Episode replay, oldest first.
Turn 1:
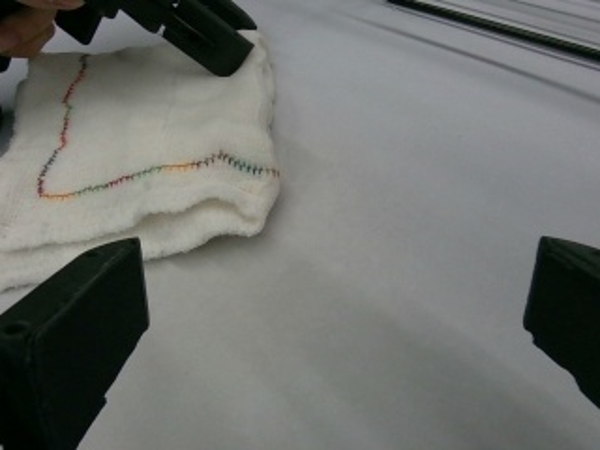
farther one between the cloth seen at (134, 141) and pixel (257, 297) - The cloth seen at (134, 141)
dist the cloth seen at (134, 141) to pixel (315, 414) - 5.7 inches
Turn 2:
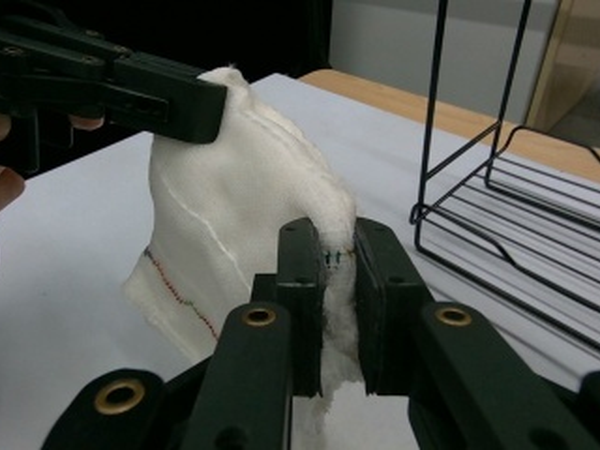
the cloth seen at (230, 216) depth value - 5.6 inches
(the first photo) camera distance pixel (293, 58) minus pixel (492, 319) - 4.0 inches
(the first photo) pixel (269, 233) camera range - 6.6 inches
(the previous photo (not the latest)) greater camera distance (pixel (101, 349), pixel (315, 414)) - Pixel (315, 414)
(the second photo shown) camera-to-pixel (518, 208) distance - 13.3 inches
